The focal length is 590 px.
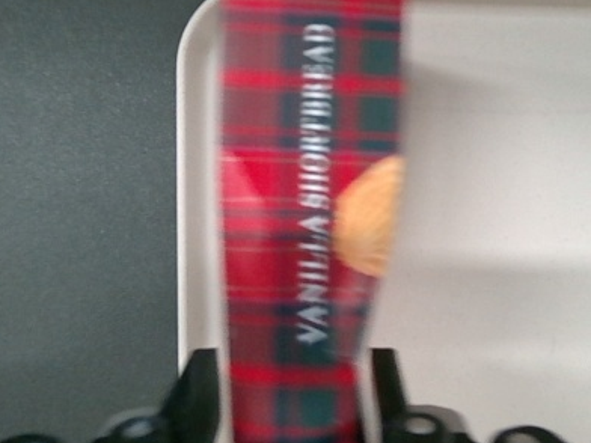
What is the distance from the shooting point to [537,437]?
10.6cm

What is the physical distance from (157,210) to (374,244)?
125mm

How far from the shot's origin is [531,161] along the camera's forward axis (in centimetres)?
23.0

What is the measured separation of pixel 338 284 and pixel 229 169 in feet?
0.107

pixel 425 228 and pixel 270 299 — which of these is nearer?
pixel 270 299

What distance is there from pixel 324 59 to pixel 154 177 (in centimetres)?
12.2

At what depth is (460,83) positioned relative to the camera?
0.748 ft

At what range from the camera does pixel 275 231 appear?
0.122 meters

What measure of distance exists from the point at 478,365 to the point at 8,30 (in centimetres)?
22.2

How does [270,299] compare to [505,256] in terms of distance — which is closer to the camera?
[270,299]

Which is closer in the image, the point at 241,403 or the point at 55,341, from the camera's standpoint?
the point at 241,403

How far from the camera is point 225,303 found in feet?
0.412

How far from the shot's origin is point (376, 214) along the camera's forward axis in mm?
122

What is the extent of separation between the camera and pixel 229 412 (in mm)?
128

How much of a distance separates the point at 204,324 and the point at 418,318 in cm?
8.3

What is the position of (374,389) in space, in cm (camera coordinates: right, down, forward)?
(1.9, 3.9, 13.7)

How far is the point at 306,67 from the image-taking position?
121 millimetres

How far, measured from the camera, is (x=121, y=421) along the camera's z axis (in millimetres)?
122

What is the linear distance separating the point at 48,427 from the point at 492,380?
0.558 ft

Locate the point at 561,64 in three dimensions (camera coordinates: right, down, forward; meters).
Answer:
(0.110, -0.065, 0.230)

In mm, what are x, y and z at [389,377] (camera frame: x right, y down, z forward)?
(23, 37, 140)
